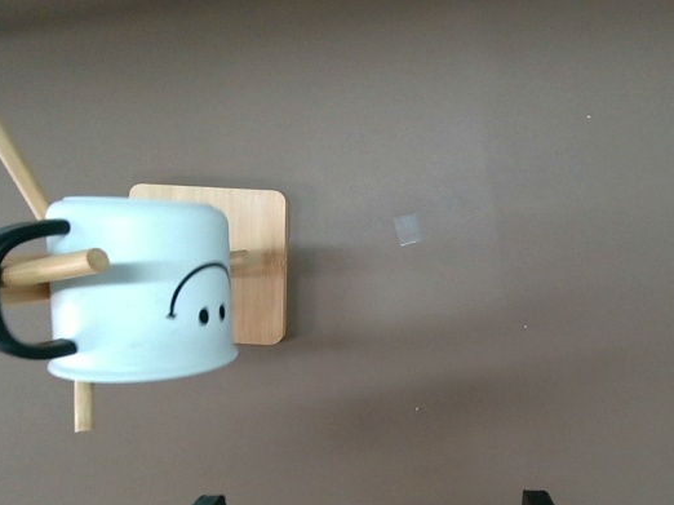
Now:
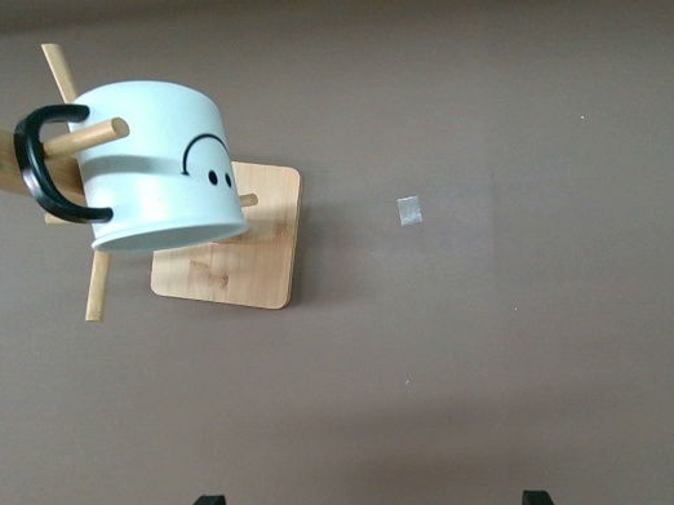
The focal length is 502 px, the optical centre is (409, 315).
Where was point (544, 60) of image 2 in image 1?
[544, 53]
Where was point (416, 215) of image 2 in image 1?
[415, 234]
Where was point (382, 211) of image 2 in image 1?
[378, 231]
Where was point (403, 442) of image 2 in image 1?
[416, 468]
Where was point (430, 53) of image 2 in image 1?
[419, 51]
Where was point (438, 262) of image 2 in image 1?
[441, 283]
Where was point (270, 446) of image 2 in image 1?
[279, 483]
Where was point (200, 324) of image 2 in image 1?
hidden
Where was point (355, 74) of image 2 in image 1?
[337, 79]
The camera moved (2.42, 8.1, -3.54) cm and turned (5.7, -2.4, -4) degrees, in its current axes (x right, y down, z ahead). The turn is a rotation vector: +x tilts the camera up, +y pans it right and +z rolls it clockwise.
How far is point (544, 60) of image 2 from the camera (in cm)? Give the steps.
Match in image 1: (544, 53)
Lens distortion: small
Corrected for the turn = (544, 53) rotated by (-5.7, 2.4, 4) degrees = (576, 121)
Shift in y = 121 - 60 = 61 px
Pixels from centre = 121 - 315 = -194 px
Depth = (focal length * move down - pixels from centre * move ahead) / shift = (502 * 8.1 - (-194) * (-3.54)) / 61 = (4066.2 - 686.76) / 61 = 3379.44 / 61 = 55.4 cm
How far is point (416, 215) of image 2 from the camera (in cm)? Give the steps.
Match in image 1: (415, 234)
Lens distortion: small
Corrected for the turn = (415, 234) rotated by (-5.7, 2.4, 4) degrees = (440, 286)
Shift in y = 286 - 215 = 71 px
Pixels from centre = 286 - 315 = -29 px
Depth = (focal length * move down - pixels from centre * move ahead) / shift = (502 * 8.1 - (-29) * (-3.54)) / 71 = (4066.2 - 102.66) / 71 = 3963.54 / 71 = 55.8 cm
